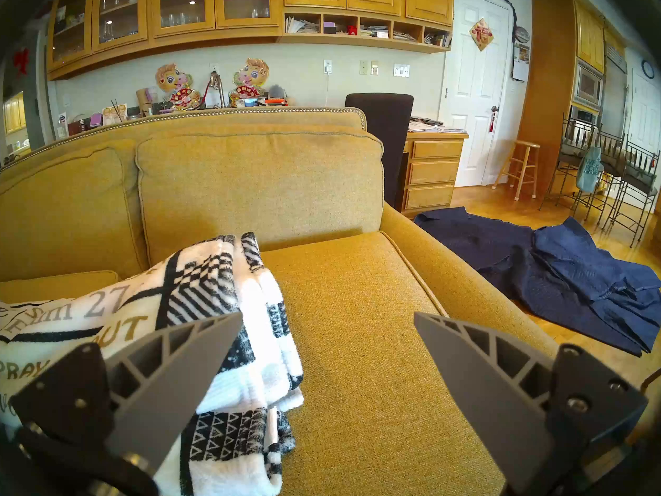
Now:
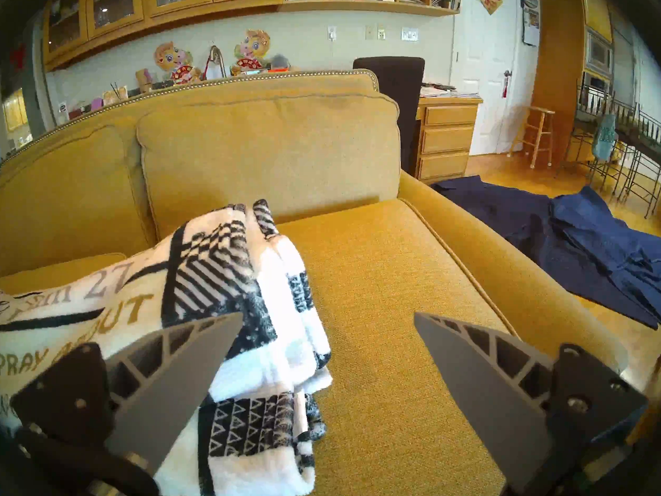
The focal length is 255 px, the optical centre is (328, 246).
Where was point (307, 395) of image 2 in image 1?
[279, 412]
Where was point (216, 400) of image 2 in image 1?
[198, 412]
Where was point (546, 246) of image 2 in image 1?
[527, 277]
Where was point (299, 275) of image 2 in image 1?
[277, 304]
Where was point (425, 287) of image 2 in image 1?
[396, 317]
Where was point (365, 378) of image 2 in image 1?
[334, 399]
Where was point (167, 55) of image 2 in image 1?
[168, 77]
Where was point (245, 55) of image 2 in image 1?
[244, 83]
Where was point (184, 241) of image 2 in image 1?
[177, 269]
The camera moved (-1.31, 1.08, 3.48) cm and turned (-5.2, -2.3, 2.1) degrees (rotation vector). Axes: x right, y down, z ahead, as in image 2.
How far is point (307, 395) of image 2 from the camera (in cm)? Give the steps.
In image 1: (279, 412)
Lens distortion: too large to triangulate
Depth by eye ≈ 19.9 cm
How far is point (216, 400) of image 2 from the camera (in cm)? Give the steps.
In image 1: (198, 412)
Lens distortion: too large to triangulate
Depth by eye ≈ 17.3 cm
